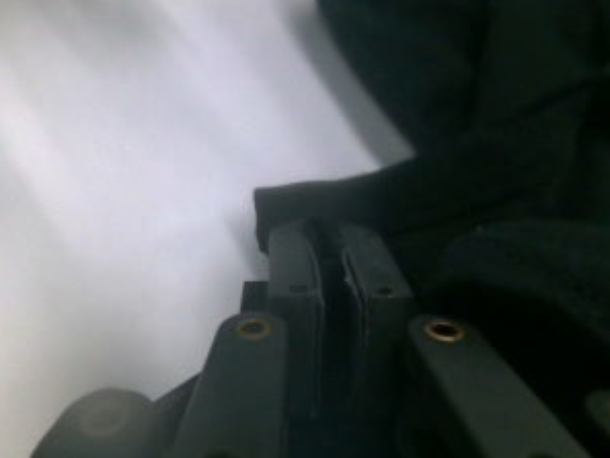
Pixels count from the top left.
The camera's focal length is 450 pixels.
### Which sits in front relative to the camera, point column 305, row 17 or point column 280, row 237?
point column 280, row 237

### Which is the far one, point column 493, row 284 or the black cloth at column 504, row 140?
black cloth at column 504, row 140

### So how far is the black cloth at column 504, row 140 from point column 477, row 159 in cm? Number only.
0.9

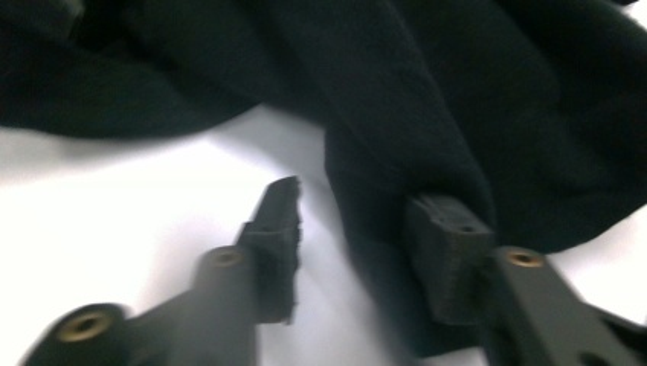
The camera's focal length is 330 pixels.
### Which sits in front relative to the camera, point column 151, row 40 or point column 543, row 130?
point column 543, row 130

### Which is the far one, the cloth at column 458, row 92 or point column 272, row 293?
cloth at column 458, row 92

### So how far is point column 615, row 128 from the cloth at column 458, row 92 in cm? Number only.
5.9

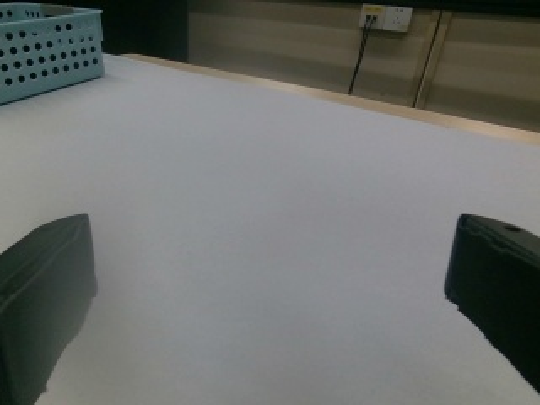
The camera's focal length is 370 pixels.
### Which sits in front relative to the camera, point column 412, row 291 or the counter at column 259, row 188?
point column 412, row 291

### Which is the far one, point column 248, row 230 or point column 161, row 90?
point column 161, row 90

### So how far is point column 248, row 230 from the counter at column 259, row 188 in cm? Number only.
5.2

